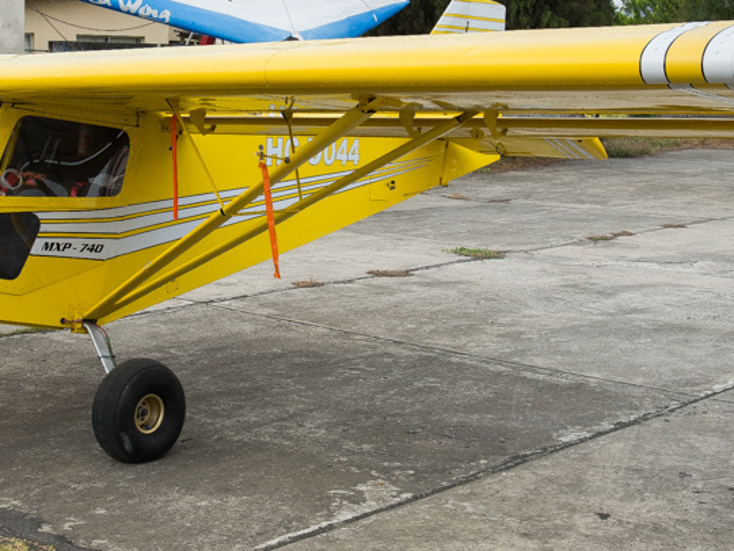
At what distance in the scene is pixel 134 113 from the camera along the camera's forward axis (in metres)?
6.38

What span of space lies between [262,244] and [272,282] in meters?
3.31

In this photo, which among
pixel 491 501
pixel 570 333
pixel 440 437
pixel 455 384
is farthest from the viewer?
pixel 570 333

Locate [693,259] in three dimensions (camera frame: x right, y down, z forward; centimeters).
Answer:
(357, -18, 1240)

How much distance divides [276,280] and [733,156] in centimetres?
1693

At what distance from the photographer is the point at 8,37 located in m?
19.3

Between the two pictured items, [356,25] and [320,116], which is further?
[356,25]

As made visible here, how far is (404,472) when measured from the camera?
18.8 ft

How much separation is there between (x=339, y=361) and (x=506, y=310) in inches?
92.1

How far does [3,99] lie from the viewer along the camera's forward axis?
5.70 m

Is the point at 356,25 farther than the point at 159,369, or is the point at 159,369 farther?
the point at 356,25

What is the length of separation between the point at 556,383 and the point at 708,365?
4.16 feet

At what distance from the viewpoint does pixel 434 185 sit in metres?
8.51

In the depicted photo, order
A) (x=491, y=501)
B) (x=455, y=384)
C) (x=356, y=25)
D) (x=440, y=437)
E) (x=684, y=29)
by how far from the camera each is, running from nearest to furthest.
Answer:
(x=684, y=29)
(x=491, y=501)
(x=440, y=437)
(x=455, y=384)
(x=356, y=25)

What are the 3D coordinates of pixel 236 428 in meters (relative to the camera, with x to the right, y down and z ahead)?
(-0.76, 0.89, 6.40)

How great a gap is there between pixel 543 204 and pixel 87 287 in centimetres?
1188

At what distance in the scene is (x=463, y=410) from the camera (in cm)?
687

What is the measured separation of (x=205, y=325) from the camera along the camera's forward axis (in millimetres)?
9012

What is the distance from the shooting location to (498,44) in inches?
175

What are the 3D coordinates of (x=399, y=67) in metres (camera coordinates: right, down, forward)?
(0.13, -0.87, 4.58)

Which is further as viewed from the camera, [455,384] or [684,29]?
[455,384]

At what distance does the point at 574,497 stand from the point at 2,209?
329cm

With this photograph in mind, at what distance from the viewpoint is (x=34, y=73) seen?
549 cm
